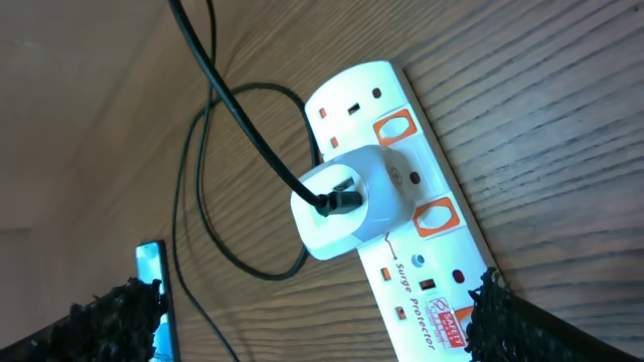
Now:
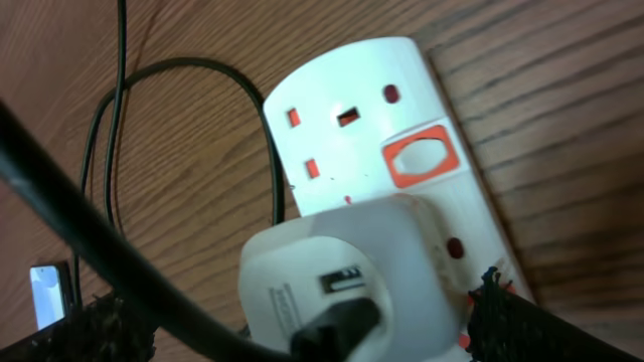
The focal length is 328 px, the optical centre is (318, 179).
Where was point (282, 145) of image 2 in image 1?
[316, 130]
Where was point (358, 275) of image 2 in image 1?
[353, 183]
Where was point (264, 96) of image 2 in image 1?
[305, 103]
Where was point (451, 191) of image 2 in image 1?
[412, 146]
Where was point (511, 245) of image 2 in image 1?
[457, 181]
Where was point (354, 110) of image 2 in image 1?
[357, 105]
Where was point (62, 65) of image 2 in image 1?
[165, 96]
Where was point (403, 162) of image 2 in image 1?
[384, 131]
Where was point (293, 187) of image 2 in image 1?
[323, 155]
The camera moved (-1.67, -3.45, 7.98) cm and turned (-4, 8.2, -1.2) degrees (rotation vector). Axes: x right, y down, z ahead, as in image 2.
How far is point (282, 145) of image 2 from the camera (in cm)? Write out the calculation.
Match in image 1: (316, 130)
Lens distortion: small
With the camera's turn undone = (316, 130) rotated by (4, -8.2, 1.2) degrees = (270, 105)
Shift in y = 105 - 145 = -40 px
Pixels from centre = 105 - 179 = -74 px
Depth = (focal length * move down - pixels from centre * move ahead) / shift = (328 * (-3.45) - (-74) * 7.98) / (-40) = (-1131.6 - (-590.52)) / (-40) = -541.08 / (-40) = 13.5 cm
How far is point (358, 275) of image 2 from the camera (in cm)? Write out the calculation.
Match in image 1: (353, 183)
Lens distortion: small
With the camera's turn undone = (353, 183) rotated by (4, -8.2, 1.2) degrees = (306, 160)
Shift in y = 160 - 275 = -115 px
Pixels from centre = 160 - 179 = -19 px
Depth = (focal length * move down - pixels from centre * move ahead) / shift = (328 * (-3.45) - (-19) * 7.98) / (-115) = (-1131.6 - (-151.62)) / (-115) = -979.98 / (-115) = 8.5 cm
